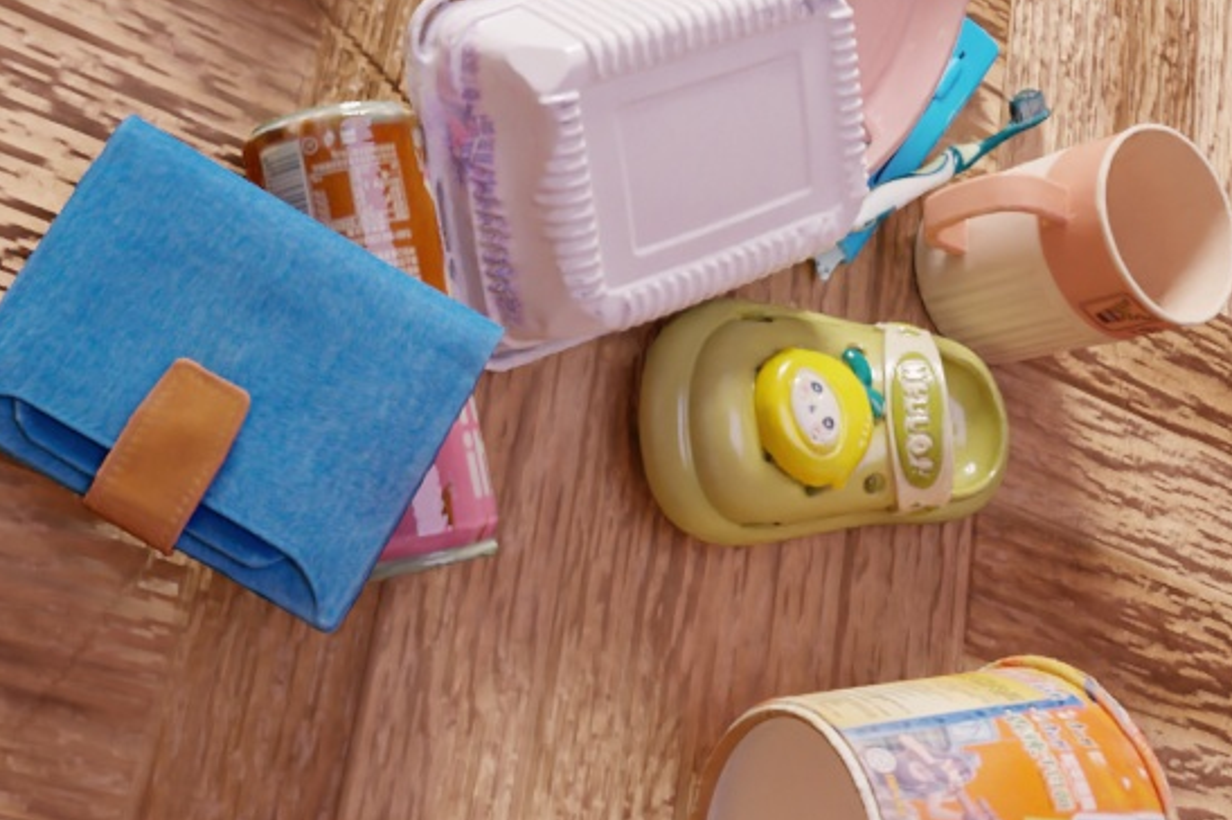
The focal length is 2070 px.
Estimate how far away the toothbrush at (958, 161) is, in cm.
86.7
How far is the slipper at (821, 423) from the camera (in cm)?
77.6
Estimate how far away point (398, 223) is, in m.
0.629
